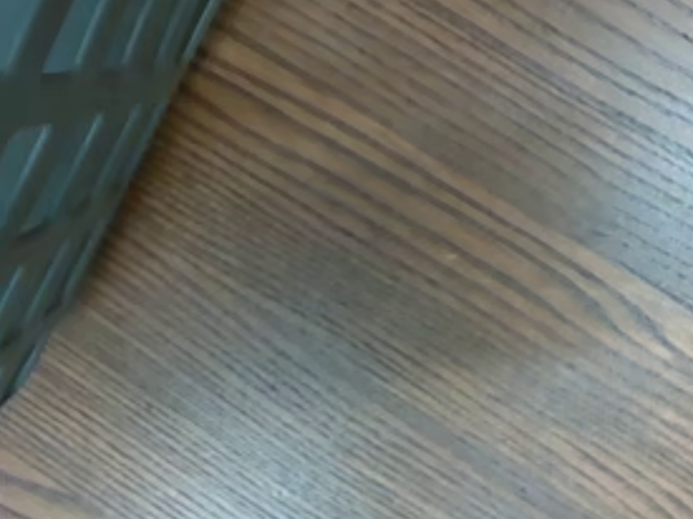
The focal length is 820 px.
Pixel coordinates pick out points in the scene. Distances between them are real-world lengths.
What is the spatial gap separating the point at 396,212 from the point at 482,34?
60 millimetres

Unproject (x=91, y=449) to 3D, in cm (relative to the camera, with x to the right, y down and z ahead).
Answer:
(-8.5, 6.4, 29.0)

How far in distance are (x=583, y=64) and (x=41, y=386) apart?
0.21 m

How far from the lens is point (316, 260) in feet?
0.85

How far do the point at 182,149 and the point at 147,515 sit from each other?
126mm

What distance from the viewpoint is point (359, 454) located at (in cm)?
27.1

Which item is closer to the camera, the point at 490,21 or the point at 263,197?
the point at 490,21

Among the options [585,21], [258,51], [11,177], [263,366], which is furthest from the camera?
[263,366]

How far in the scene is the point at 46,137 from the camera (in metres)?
0.17

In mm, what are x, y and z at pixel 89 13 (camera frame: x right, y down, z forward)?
(-48, -47, 155)

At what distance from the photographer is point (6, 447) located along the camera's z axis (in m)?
0.30

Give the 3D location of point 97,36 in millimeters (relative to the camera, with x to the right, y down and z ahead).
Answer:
(-50, -45, 165)

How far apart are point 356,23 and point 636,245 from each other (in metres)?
0.11

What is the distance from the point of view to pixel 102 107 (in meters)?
0.19

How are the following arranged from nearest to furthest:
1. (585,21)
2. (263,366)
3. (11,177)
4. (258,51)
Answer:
(11,177)
(585,21)
(258,51)
(263,366)

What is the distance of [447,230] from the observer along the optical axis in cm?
25.0

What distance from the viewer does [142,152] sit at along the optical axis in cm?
25.5

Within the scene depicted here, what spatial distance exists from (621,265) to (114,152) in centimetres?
14.9

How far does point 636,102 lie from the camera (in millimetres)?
232

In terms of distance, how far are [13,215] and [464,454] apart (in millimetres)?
157

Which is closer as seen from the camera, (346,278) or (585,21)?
(585,21)

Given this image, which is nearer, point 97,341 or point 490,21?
point 490,21

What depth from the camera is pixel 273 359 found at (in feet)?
0.89
